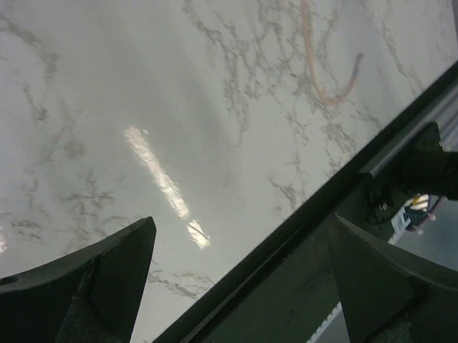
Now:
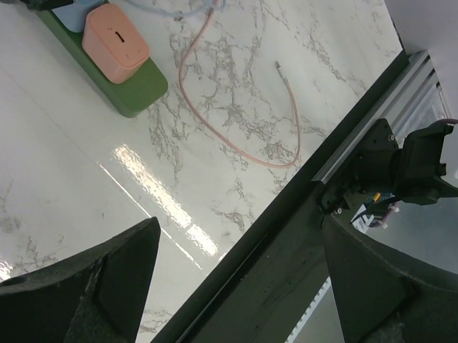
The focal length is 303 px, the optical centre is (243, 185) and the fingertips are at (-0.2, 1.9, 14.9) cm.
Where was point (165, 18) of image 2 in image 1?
out of view
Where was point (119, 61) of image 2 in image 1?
out of view
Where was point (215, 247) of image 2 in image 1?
[265, 219]
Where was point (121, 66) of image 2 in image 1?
out of view
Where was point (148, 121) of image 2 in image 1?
[224, 71]
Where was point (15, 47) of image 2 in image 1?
out of view
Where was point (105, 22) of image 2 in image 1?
out of view
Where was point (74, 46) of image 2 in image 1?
out of view
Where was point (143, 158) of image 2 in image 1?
[214, 108]
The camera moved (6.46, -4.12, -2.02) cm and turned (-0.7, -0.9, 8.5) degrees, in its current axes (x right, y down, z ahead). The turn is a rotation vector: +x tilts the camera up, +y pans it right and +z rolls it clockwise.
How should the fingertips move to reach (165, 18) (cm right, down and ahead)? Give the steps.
Match in image 1: out of view, so can't triangulate
Depth by eye ≈ 29.9 cm
Right of the camera ≈ -7.7 cm
Down from the camera ≈ -16.7 cm
Offset = (right, down, depth) − fingertips = (-7.7, -16.7, 29.9) − (-0.2, 1.9, 14.9) = (-7.5, -18.6, 15.0) cm
Between the fingers? no
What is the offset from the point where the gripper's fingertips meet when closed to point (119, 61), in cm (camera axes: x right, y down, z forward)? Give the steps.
Match in image 1: out of view, so can't triangulate
Depth by eye ≈ 20.8 cm
Right of the camera ≈ -8.5 cm
Down from the camera ≈ -8.7 cm
Offset = (right, down, depth) − fingertips = (-8.5, -8.7, 20.8) − (-0.2, 1.9, 14.9) = (-8.3, -10.6, 5.9) cm
Between the fingers? no
